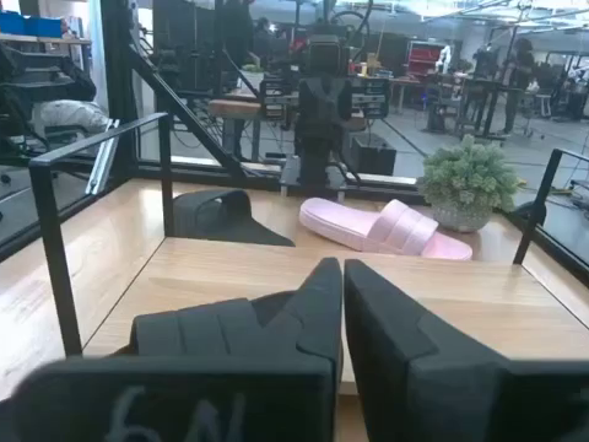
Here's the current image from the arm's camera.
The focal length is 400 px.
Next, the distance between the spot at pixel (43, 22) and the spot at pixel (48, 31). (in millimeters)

87 mm

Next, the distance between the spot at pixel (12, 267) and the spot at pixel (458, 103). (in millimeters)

4162 mm

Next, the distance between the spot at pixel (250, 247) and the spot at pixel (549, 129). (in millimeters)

4210 mm

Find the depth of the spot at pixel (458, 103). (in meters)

3.897 m

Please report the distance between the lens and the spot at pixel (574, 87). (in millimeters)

3563 mm

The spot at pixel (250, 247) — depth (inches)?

17.2 in

